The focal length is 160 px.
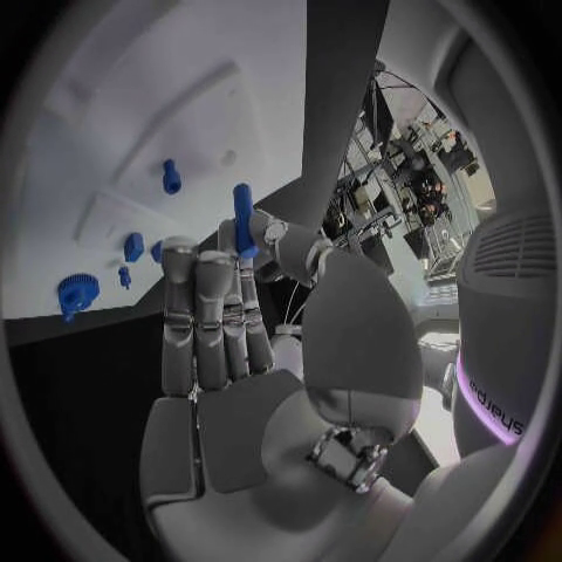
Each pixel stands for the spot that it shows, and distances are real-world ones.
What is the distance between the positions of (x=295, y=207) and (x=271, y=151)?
18.3 centimetres

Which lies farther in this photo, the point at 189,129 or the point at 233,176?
the point at 233,176

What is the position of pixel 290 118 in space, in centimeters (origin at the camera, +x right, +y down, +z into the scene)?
(1.3, -12.3, 11.9)

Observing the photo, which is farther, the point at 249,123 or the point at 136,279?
the point at 136,279

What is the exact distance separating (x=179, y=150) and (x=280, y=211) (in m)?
0.23

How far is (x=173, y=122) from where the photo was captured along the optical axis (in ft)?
0.23

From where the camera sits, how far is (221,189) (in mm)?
158

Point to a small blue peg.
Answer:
(244, 218)

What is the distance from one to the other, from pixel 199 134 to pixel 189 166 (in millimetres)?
28

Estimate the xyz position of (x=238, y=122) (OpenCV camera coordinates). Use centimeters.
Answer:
(-3.0, -10.0, 9.8)

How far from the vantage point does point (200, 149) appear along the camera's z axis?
10.1 cm

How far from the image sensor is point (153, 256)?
0.16m

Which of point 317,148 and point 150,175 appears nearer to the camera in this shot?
point 150,175

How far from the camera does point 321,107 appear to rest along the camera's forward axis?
0.394 feet

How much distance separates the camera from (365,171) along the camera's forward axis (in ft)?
3.69

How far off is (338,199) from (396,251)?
1975mm

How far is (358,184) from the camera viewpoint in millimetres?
1181

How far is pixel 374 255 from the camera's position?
110.8cm
